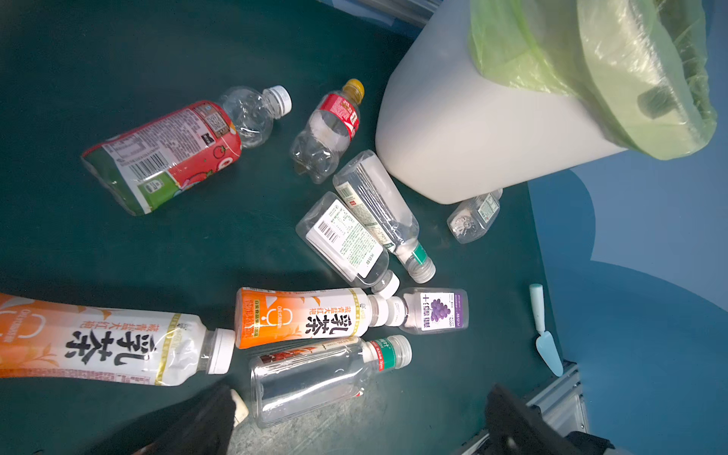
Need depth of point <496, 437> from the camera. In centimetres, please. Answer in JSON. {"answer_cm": 9}
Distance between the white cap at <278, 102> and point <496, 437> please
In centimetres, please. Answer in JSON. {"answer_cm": 35}
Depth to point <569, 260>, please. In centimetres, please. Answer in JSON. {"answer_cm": 62}
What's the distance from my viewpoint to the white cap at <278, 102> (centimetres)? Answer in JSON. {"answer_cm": 31}
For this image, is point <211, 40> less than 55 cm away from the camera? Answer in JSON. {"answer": true}
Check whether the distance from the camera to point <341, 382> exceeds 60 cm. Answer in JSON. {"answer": false}
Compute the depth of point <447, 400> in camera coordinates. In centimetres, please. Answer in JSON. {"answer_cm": 43}
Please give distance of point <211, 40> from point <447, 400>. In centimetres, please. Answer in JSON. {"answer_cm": 60}
